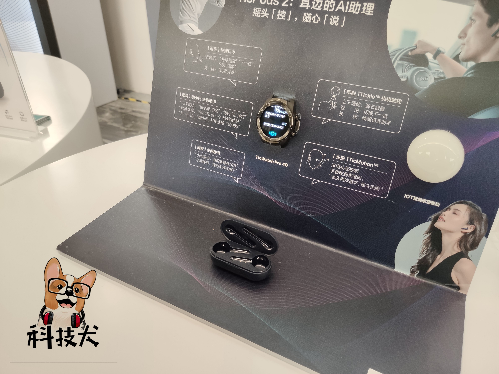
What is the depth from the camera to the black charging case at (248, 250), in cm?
39.7
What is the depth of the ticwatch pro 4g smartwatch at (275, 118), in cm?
42.4
